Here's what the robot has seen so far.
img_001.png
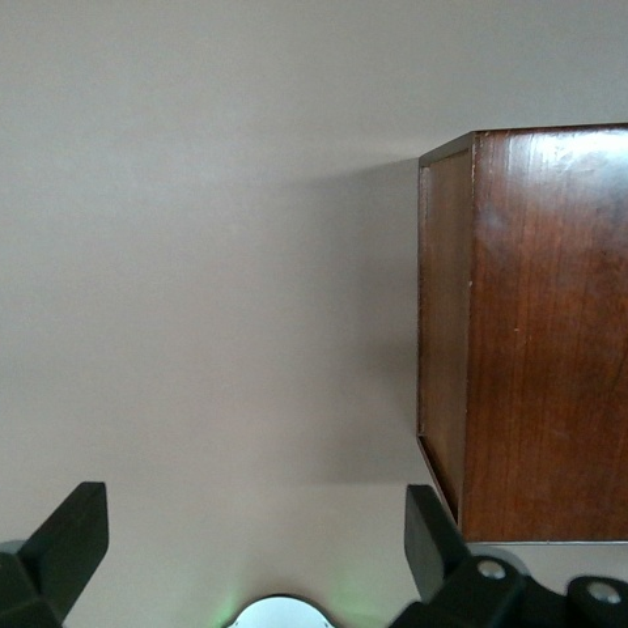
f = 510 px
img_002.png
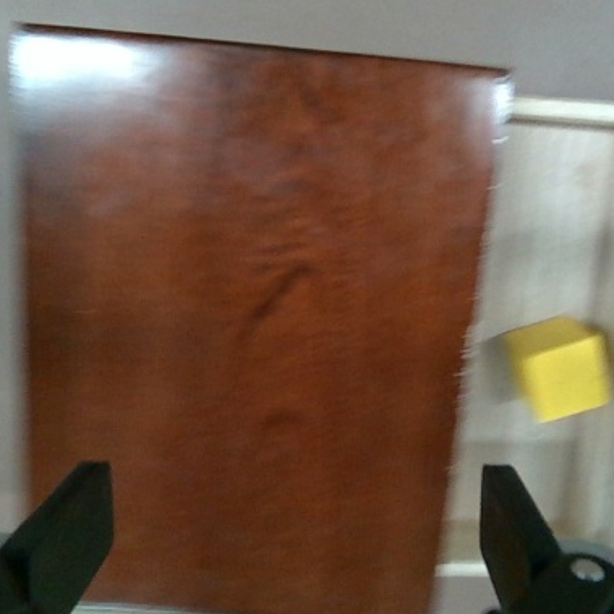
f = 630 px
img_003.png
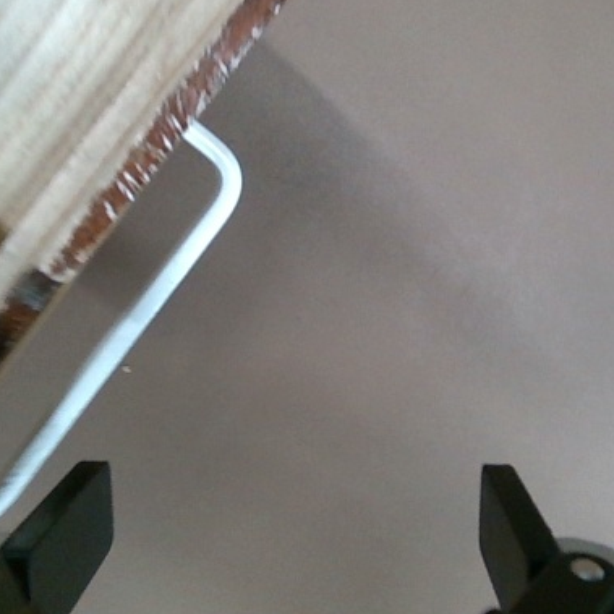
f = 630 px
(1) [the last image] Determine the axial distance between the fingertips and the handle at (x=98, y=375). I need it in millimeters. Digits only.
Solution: 61
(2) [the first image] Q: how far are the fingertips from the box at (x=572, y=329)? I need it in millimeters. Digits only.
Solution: 334
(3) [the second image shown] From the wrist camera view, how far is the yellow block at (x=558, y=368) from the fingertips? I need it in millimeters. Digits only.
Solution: 292
